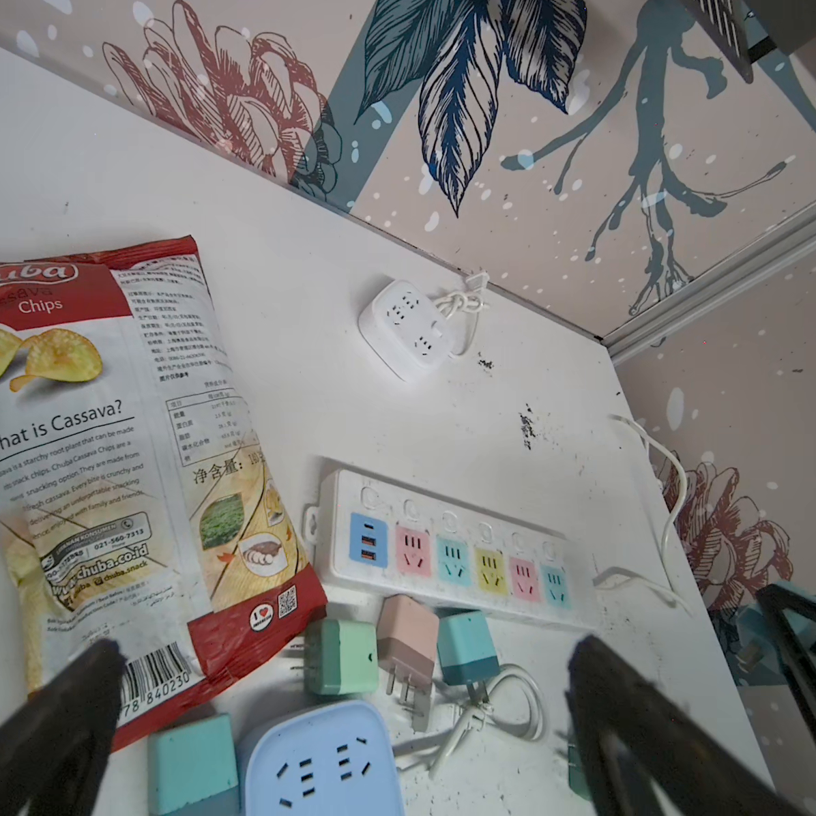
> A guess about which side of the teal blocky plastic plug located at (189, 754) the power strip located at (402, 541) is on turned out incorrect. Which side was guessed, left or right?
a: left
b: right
a: left
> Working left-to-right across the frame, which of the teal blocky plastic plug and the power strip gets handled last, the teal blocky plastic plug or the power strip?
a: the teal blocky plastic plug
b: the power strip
b: the power strip
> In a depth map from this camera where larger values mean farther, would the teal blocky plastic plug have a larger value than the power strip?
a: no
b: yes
a: no
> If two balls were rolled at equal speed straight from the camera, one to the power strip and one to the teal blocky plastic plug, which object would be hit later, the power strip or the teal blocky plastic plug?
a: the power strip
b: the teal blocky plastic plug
a: the power strip
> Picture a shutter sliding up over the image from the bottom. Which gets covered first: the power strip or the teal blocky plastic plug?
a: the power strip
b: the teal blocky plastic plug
b: the teal blocky plastic plug
